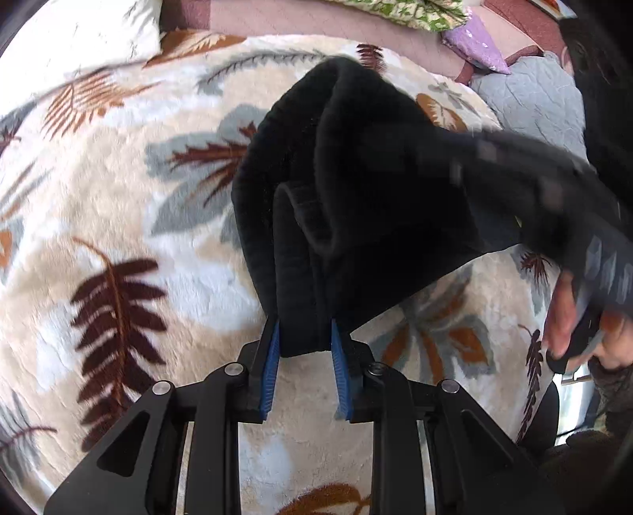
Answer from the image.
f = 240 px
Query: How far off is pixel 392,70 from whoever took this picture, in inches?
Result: 13.0 inches
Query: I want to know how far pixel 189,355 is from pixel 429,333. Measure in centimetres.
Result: 15.8 centimetres
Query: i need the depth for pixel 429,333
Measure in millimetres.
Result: 156 millimetres
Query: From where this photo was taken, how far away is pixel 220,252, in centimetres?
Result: 13.7 centimetres
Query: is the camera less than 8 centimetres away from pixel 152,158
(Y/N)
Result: N
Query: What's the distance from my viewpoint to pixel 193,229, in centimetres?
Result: 13.7 centimetres
